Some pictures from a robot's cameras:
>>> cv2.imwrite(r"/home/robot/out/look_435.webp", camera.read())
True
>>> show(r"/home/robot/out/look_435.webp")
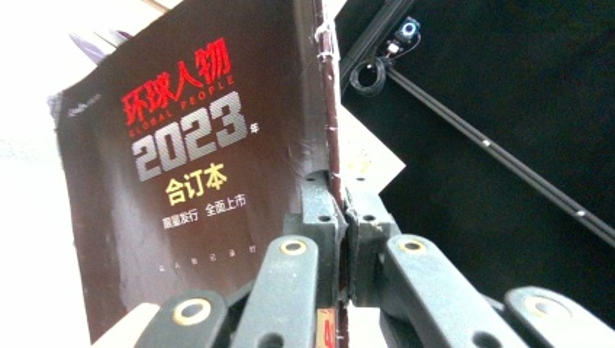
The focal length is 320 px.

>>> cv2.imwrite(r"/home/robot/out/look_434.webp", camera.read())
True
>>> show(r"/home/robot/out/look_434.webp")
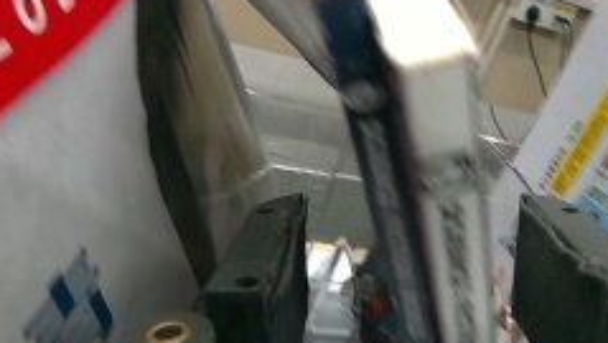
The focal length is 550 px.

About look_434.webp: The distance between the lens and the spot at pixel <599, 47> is 24cm.
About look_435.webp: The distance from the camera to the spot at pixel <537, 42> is 115cm.
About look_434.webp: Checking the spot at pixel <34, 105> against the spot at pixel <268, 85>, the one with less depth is the spot at pixel <34, 105>.
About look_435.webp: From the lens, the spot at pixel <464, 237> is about 126cm away.
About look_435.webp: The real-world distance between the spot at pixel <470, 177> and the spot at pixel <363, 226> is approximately 134cm.
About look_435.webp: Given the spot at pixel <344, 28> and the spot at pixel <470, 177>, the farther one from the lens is the spot at pixel <344, 28>.
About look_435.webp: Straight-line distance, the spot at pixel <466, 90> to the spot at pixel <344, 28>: 62cm.
